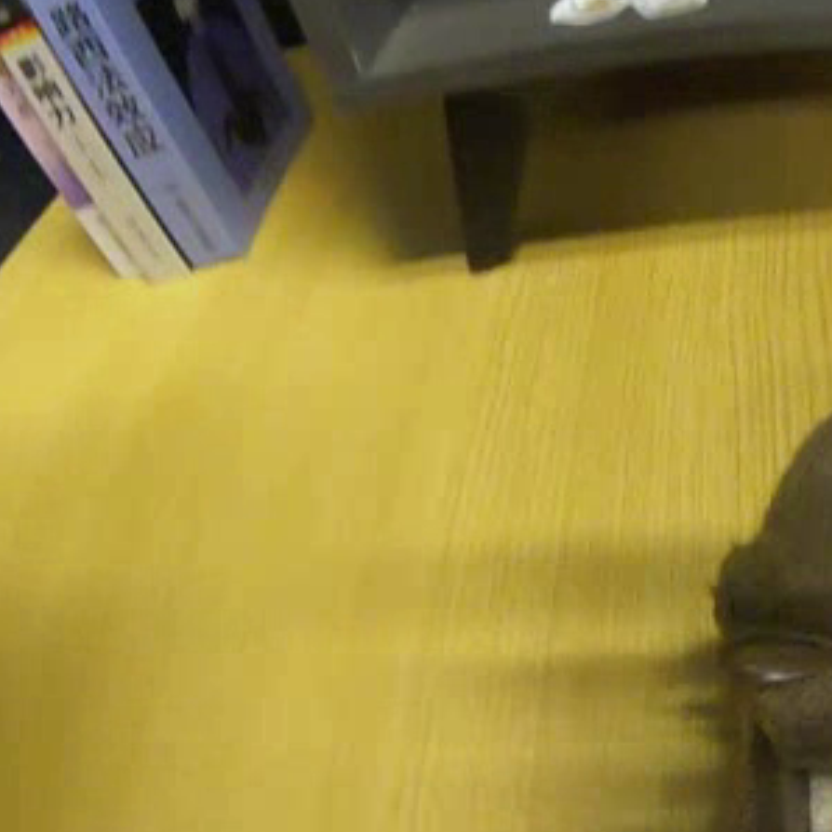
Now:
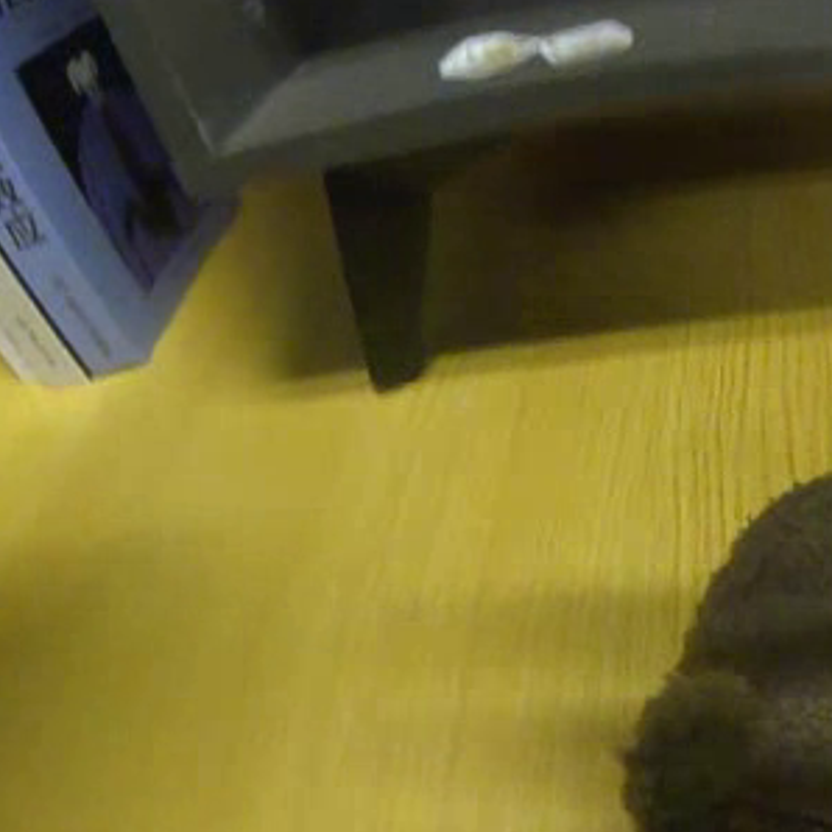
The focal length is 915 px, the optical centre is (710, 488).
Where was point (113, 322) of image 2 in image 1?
[218, 219]
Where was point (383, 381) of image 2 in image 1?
[478, 263]
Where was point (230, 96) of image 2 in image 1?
[370, 31]
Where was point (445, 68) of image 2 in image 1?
[553, 15]
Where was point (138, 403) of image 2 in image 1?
[244, 289]
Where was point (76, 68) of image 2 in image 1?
[181, 0]
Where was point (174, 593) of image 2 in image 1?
[301, 444]
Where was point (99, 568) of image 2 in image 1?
[223, 429]
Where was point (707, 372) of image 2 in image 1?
[755, 262]
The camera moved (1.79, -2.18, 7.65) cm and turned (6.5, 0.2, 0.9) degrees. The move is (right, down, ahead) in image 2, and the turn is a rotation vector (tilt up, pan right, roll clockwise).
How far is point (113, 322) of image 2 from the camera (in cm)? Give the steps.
Same point in image 1: (218, 219)
Lens distortion: too large to triangulate
Depth by eye ≈ 39.0 cm
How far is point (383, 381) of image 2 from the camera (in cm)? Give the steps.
Same point in image 1: (478, 263)
Lens distortion: too large to triangulate
Depth by eye ≈ 34.7 cm
